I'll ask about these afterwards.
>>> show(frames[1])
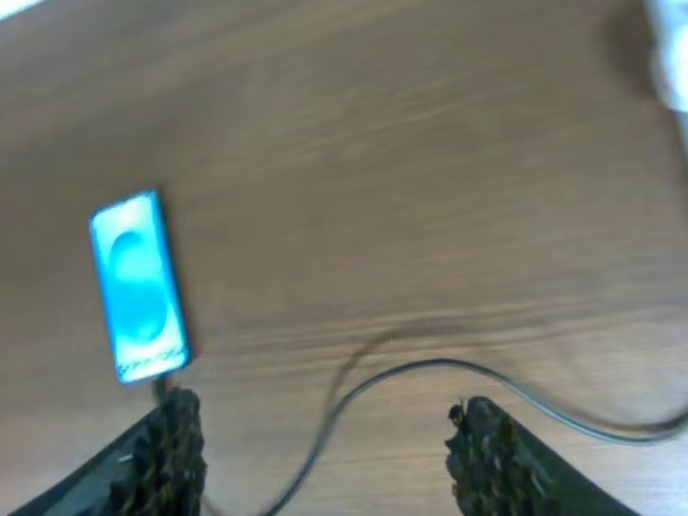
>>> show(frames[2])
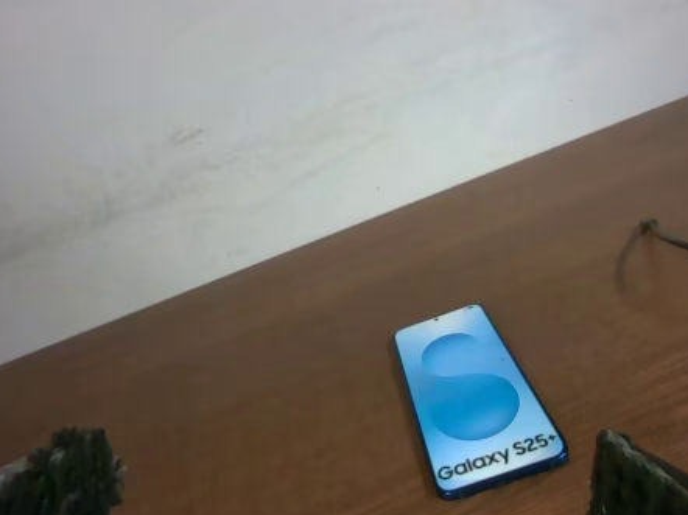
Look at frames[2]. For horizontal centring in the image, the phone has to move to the left.
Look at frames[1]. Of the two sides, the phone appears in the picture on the left.
